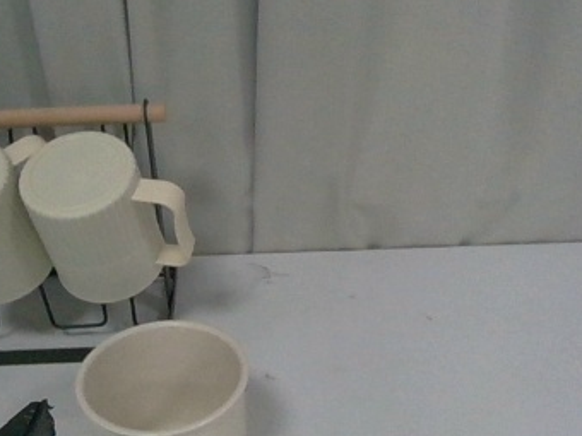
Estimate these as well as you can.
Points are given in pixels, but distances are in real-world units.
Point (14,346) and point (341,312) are 26 centimetres apart.
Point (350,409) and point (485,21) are 31 centimetres apart.
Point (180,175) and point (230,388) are 24 centimetres apart.
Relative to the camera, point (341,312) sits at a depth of 56 centimetres.
